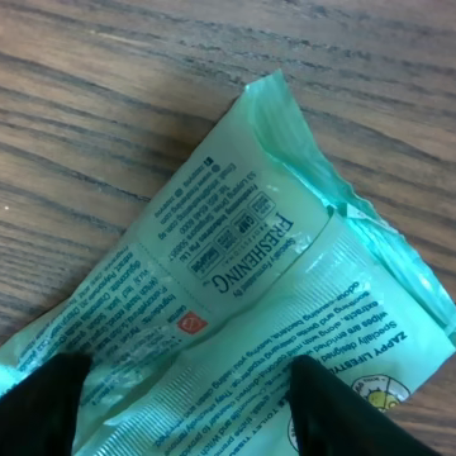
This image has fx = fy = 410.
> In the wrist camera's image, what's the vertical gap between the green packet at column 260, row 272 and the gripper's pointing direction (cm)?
up: 2.6 cm
